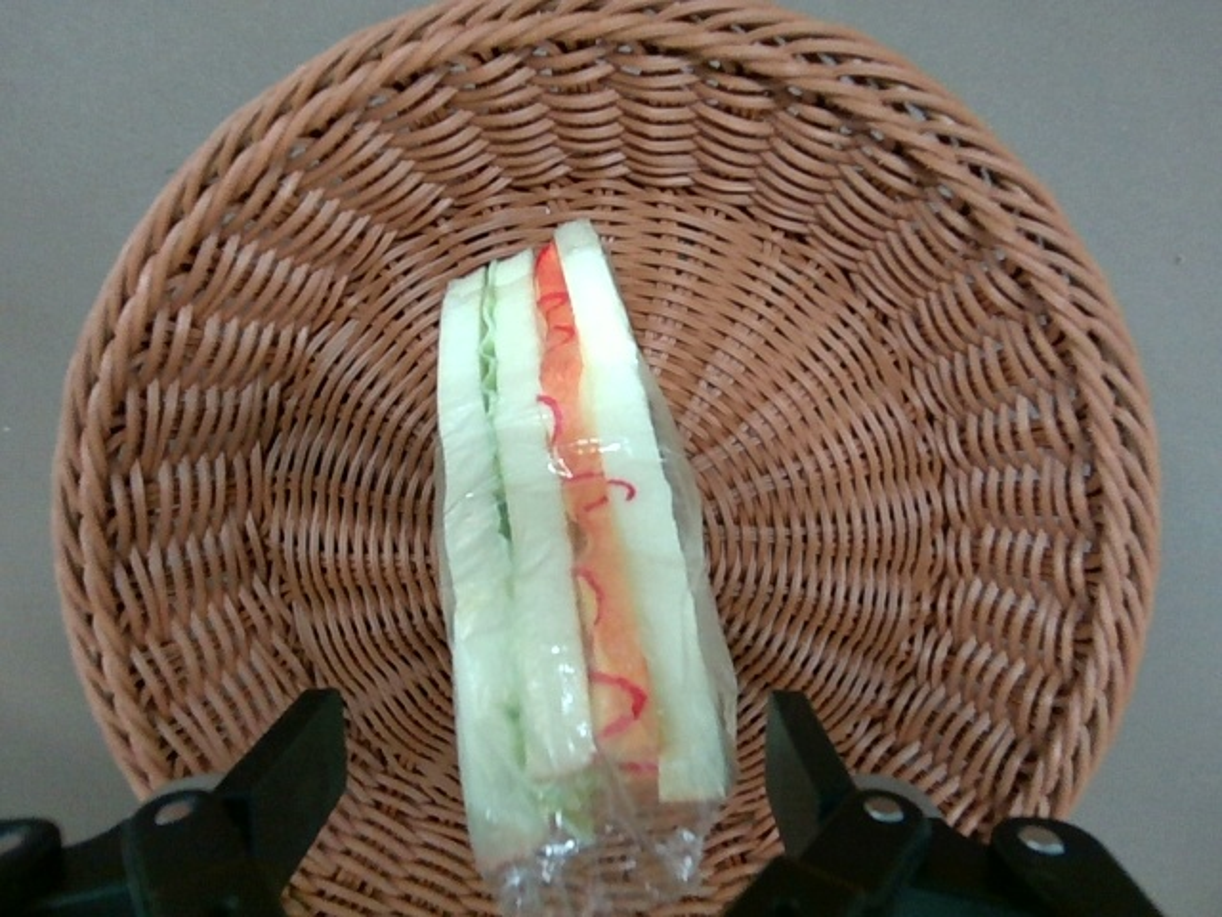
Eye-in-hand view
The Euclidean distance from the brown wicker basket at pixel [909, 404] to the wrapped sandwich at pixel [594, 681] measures 14.9 cm.
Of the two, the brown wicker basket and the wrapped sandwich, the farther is the brown wicker basket.
